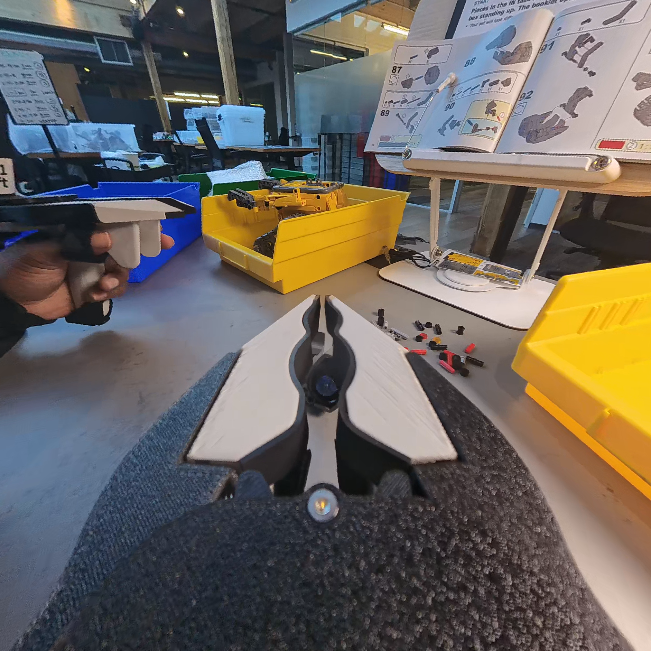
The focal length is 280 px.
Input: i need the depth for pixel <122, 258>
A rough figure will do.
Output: Around 10 in.
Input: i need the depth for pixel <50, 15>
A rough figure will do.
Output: Around 188 in.
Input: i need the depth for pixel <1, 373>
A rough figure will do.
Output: Around 10 in.
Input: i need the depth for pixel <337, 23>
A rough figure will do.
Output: Around 178 in.
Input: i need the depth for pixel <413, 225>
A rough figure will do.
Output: Around 129 in.
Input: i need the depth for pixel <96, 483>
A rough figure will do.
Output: Around 7 in.
